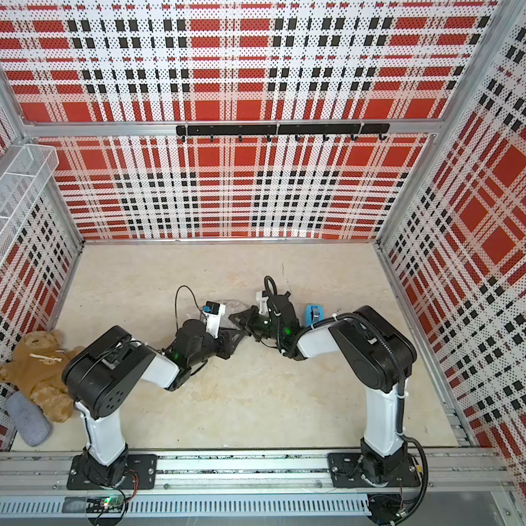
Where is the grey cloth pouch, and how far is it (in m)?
(30, 421), 0.803 m
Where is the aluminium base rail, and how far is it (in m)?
(34, 487), 0.737 m
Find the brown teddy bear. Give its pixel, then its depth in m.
(37, 351), 0.851 m
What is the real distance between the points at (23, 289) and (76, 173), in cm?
40.1
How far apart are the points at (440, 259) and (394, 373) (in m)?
0.602
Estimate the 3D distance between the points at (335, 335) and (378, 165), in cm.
72.0
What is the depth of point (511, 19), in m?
0.716
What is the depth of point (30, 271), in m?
0.984
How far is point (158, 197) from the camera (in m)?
1.146
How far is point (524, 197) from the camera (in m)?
0.703
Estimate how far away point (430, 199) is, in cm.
101.2
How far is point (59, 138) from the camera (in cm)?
95.3
